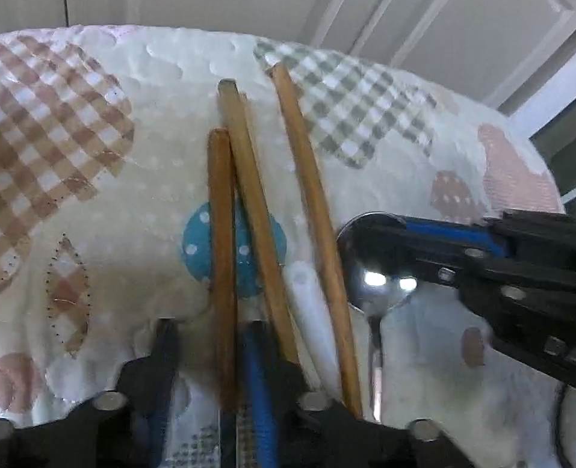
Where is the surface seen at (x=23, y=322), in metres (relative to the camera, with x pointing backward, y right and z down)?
(-0.103, -0.091, 0.031)

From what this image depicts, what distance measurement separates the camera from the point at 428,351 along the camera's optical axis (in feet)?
0.53

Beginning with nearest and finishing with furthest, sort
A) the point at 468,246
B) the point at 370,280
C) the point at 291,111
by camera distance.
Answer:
the point at 468,246 → the point at 370,280 → the point at 291,111

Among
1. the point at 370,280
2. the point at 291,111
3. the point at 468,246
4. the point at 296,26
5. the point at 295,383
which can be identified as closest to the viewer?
the point at 295,383

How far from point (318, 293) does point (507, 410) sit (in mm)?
145

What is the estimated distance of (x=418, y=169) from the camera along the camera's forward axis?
205 millimetres

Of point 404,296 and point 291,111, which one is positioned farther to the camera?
point 291,111

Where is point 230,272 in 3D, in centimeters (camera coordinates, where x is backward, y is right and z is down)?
(-13.5, -2.1, 1.4)

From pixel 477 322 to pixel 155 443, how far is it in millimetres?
174

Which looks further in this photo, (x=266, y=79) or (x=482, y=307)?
(x=266, y=79)

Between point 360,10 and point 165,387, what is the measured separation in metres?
0.58

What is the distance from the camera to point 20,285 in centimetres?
10.7

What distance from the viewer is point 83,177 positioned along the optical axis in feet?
0.43

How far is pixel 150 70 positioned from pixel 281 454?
0.17 metres

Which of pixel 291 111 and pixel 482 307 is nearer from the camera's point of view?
pixel 482 307

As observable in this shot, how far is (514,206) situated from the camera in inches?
9.33

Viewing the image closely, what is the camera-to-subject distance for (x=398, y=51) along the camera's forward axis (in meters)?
0.59

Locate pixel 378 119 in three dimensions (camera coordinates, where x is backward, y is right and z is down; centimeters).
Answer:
(-20.8, 5.5, -6.6)

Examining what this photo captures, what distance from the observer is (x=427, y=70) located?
0.64 m

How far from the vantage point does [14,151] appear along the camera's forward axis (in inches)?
4.85

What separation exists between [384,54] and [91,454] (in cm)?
68.0

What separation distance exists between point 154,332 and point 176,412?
3.0 centimetres

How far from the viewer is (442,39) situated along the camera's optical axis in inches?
22.12
